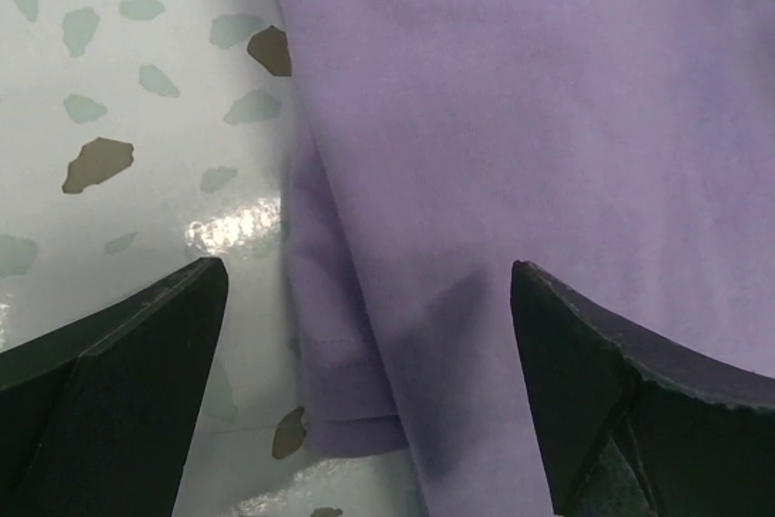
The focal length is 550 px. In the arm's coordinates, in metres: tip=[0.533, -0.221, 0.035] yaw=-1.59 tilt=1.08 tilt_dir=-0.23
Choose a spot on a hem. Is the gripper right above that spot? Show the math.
Hem: pixel (346, 391)
Going straight down, the gripper lands at: (365, 272)
Offset right in the picture ≈ -0.001 m
Offset up in the picture ≈ -0.032 m
Picture right, in the arm's axes = (cos(yaw), sin(yaw)) = (cos(-1.59), sin(-1.59)) = (-0.019, -1.000)
Picture up, in the arm's axes = (-sin(yaw), cos(yaw)) = (1.000, -0.019)
Move = offset right × picture right + offset up × picture up = -0.001 × (-0.019, -1.000) + (-0.032) × (1.000, -0.019) = (-0.032, 0.002) m
Target = tip + move = (0.533, -0.221) + (-0.032, 0.002) = (0.501, -0.219) m
Length of the move = √((-0.032)² + 0.002²) = 0.032 m
Lined up (within 0.02 m)? 0.032 ≥ 0.02, so no
